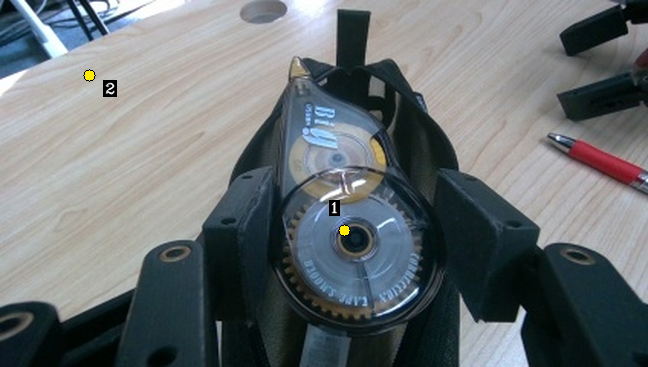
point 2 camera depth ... 30.0 cm
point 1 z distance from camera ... 8.8 cm
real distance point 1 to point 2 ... 32.4 cm
